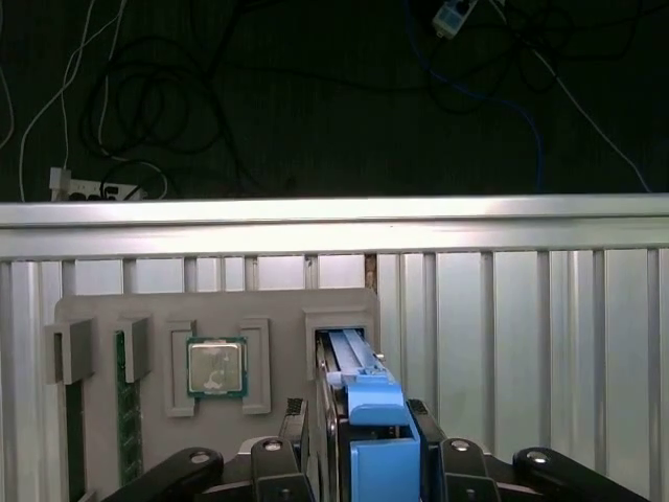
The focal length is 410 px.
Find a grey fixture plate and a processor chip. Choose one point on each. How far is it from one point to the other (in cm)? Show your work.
Grey fixture plate: at (147, 315), depth ≈ 26.0 cm
Processor chip: at (216, 366), depth ≈ 25.2 cm
Difference across the image ≈ 5.5 cm
Depth difference = 26.0 − 25.2 = 0.8 cm
Straight-line distance = √(difference across the image² + depth difference²) = √(5.5² + 0.8²) = 5.6 cm
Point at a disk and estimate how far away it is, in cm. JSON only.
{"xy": [354, 360], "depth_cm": 17.5}
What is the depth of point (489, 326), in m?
0.282
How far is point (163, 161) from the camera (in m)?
1.091
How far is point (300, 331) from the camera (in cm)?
26.7
